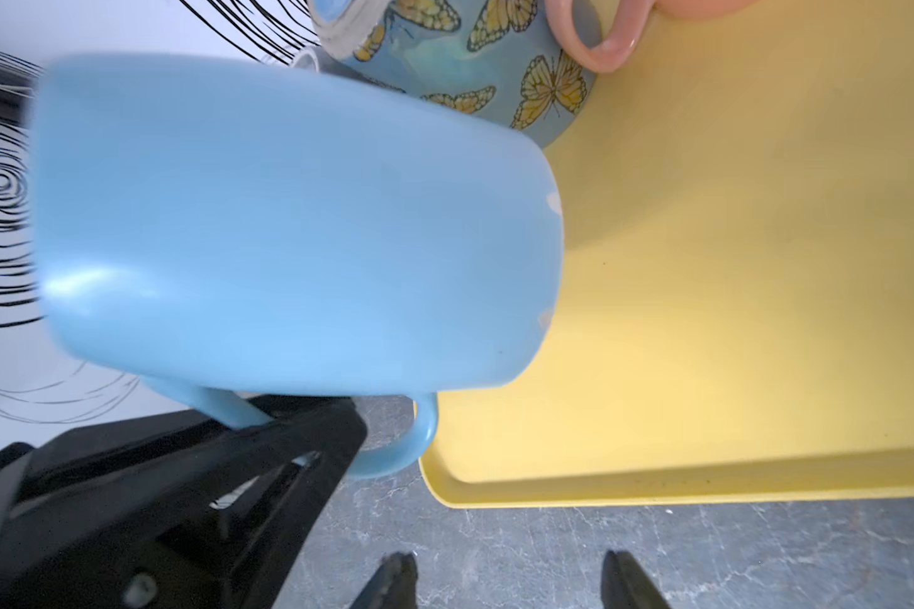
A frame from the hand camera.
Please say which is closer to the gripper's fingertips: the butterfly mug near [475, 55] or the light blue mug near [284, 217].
The light blue mug
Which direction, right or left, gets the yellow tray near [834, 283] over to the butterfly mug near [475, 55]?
Left
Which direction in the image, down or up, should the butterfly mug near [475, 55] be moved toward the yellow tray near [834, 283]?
Down
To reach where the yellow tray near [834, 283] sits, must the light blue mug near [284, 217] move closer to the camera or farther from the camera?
Farther
